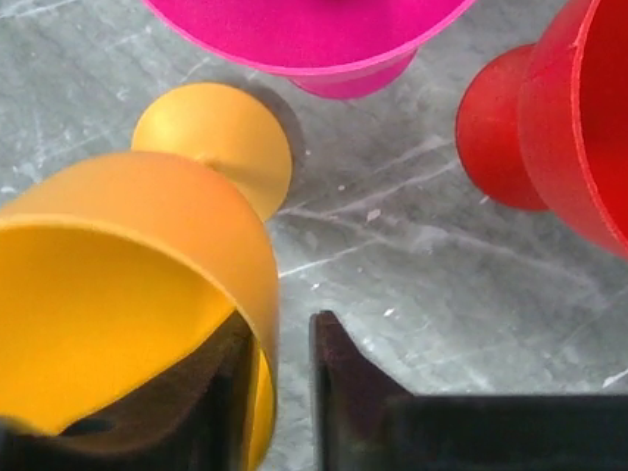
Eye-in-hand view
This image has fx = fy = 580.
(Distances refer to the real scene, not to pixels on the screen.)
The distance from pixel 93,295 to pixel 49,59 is 16.7 centimeters.
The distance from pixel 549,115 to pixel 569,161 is 1.4 centimeters.
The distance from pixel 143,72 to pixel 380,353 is 17.9 centimeters.
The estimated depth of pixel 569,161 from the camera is 11.5 centimeters.
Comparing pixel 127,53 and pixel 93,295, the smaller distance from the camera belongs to pixel 93,295.
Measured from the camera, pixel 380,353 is 29.0 centimeters away.
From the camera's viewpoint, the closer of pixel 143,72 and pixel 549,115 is pixel 549,115.
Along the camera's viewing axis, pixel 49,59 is 28.0 centimeters out.
